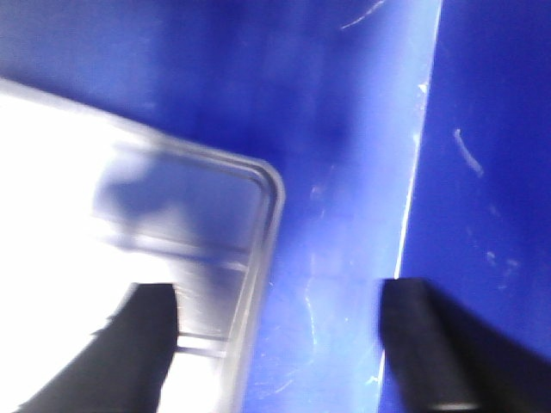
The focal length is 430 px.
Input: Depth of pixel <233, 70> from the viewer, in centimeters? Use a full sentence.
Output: Along the camera's viewing axis, pixel <233, 70> is 23.1 centimeters out.
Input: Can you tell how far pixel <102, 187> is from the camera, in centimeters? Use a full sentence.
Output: Measured from the camera, pixel <102, 187> is 16.7 centimeters away.
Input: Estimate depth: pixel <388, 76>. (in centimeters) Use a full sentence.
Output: Measured from the camera, pixel <388, 76> is 23.7 centimeters away.
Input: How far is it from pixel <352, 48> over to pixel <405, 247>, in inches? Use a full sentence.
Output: Going straight from pixel <352, 48> to pixel <405, 247> covers 4.5 inches.
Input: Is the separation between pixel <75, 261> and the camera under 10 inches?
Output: yes
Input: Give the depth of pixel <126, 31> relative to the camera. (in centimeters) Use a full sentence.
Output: Relative to the camera, pixel <126, 31> sits at a depth of 20.5 centimeters.
